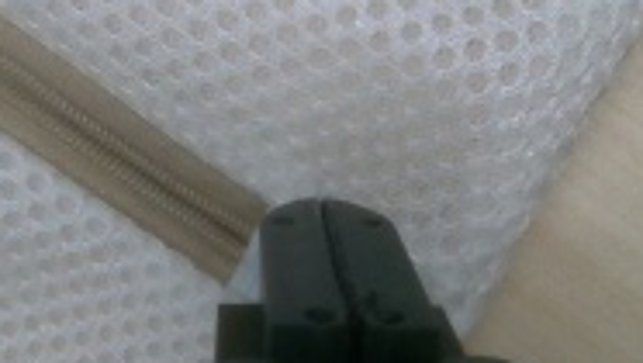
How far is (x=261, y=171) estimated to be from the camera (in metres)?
0.10

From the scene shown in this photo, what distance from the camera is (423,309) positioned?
0.07 meters

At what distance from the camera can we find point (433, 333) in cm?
6.8

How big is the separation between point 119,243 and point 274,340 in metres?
0.04

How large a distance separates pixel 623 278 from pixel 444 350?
53mm

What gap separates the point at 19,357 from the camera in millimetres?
102

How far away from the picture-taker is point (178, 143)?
0.10 m

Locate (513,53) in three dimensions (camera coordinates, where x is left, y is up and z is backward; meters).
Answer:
(-0.025, 0.016, -0.101)

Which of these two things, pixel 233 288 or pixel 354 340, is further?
pixel 233 288

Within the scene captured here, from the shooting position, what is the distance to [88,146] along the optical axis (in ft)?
0.34

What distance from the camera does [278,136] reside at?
0.329 feet

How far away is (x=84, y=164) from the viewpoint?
0.10m

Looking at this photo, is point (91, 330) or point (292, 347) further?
point (91, 330)

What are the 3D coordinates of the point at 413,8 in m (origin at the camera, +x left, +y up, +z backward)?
(-0.012, 0.022, -0.100)

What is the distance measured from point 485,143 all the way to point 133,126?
0.159 feet

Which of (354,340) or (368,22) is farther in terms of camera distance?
(368,22)
